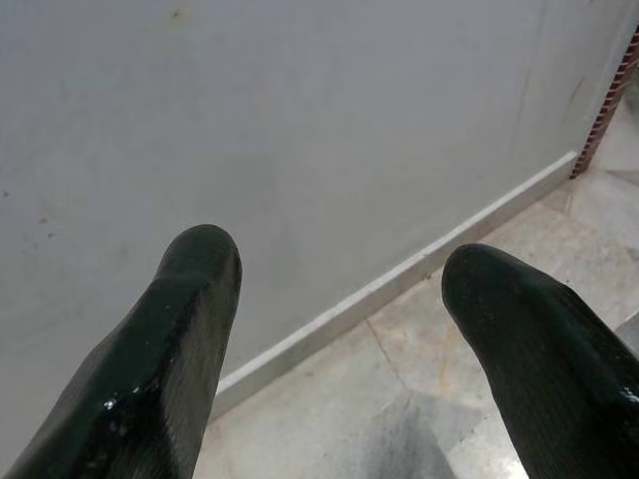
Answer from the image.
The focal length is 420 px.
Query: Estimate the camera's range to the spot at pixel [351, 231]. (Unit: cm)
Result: 72.0
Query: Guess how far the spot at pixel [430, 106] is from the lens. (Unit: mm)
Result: 636
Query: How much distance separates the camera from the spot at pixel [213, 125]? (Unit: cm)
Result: 45.7
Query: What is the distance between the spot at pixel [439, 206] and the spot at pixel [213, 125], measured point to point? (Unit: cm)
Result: 52.1
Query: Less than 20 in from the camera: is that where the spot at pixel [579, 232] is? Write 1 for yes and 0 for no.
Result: 0
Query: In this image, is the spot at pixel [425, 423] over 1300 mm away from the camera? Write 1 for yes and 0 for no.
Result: 0
